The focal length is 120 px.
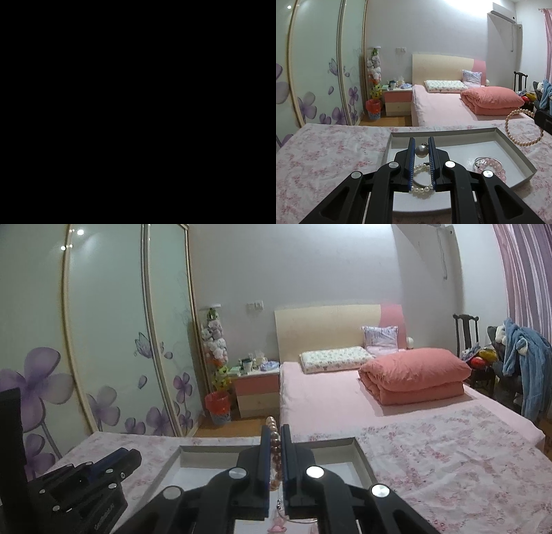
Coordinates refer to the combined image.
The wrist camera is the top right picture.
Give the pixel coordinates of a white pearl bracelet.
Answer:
(421, 189)

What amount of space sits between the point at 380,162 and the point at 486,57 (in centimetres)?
265.3

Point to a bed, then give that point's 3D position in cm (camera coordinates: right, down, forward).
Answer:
(452, 108), at (41.8, -3.9, 130.6)

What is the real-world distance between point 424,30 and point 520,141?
85.81 inches

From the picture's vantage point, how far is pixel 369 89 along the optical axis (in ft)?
6.889

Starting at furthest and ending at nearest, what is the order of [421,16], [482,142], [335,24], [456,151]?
[421,16], [335,24], [482,142], [456,151]

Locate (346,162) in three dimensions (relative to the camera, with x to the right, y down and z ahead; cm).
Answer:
(-16.3, 12.1, 24.6)

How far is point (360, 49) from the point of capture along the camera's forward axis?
1.766 metres

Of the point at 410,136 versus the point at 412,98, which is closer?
the point at 410,136

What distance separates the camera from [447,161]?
77 mm

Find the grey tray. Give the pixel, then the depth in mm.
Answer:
[520, 156], 209 mm

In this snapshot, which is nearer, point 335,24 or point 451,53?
point 335,24

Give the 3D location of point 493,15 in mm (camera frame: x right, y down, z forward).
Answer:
(1710, -2131, 1631)

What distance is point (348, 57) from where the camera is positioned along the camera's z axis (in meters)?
1.385

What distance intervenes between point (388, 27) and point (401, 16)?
1.029 ft

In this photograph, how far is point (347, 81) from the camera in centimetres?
141.9

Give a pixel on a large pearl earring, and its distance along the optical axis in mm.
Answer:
(421, 151), 123 mm

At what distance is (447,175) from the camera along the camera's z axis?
70 millimetres

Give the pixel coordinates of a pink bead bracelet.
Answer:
(495, 167)

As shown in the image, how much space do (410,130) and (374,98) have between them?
182.7cm

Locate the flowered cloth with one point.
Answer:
(322,160)

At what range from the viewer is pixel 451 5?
1609mm

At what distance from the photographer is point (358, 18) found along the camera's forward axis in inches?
54.99
